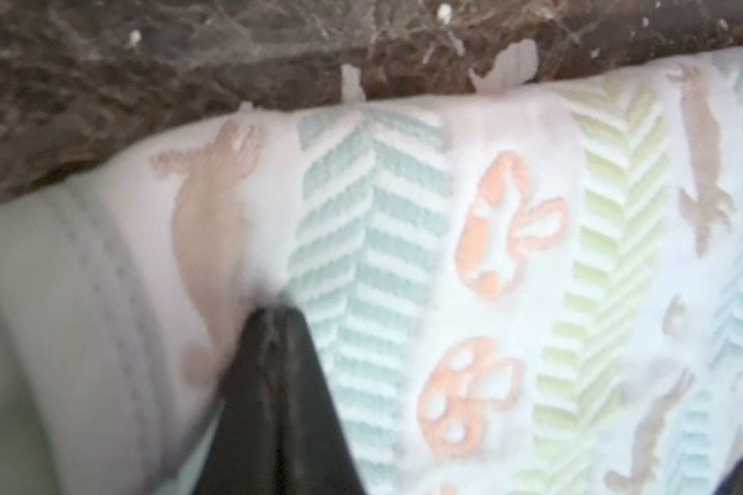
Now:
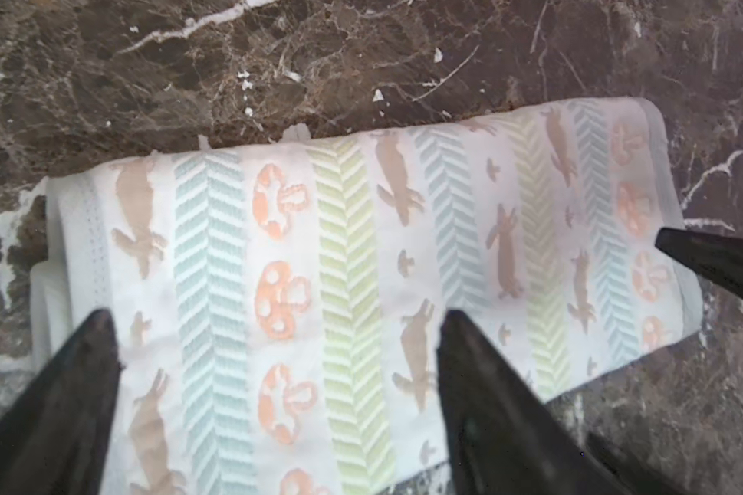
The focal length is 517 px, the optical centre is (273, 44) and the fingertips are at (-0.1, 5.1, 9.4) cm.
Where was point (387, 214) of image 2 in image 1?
[681, 240]
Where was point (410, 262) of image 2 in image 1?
[680, 311]
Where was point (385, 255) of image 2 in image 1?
[651, 307]
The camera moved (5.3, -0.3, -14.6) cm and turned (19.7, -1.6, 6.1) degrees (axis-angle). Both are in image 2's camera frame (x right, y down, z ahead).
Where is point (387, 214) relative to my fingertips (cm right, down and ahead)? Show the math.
Match in image 1: (681, 240)
Lens distortion: small
With the camera's turn undone = (681, 240) rotated by (-19.7, 1.6, -6.1) degrees = (830, 431)
Shift in x = 830 - 387 = 443 px
Pixels from centre = 830 - 273 = 557 px
Depth = (focal length × move right - pixels from centre × move ahead) / shift = (517 × 5.3 - 557 × (-14.6)) / 443 = (2740.1 - (-8132.2)) / 443 = 10872.3 / 443 = 24.5 cm
Right of the camera ≈ 5.5 cm
Down from the camera ≈ 7.6 cm
From the fingertips = (right, down, depth) - fingertips = (5.5, 7.6, 24.5) - (-0.1, 5.1, 9.4) = (5.6, 2.5, 15.1) cm
Between the fingers? no
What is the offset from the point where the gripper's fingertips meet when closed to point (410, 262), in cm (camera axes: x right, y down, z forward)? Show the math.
Match in image 1: (680, 311)
Lens distortion: small
With the camera's turn undone = (680, 311) rotated by (-19.7, 1.6, -6.1) degrees = (872, 543)
Shift in x = 872 - 410 = 462 px
Pixels from centre = 872 - 273 = 599 px
Depth = (focal length × move right - pixels from centre × move ahead) / shift = (517 × 5.3 - 599 × (-14.6)) / 462 = (2740.1 - (-8745.4)) / 462 = 11485.5 / 462 = 24.9 cm
Right of the camera ≈ 6.6 cm
Down from the camera ≈ 9.9 cm
From the fingertips = (right, down, depth) - fingertips = (6.6, 9.9, 24.9) - (-0.1, 5.1, 9.4) = (6.7, 4.8, 15.5) cm
Between the fingers? no
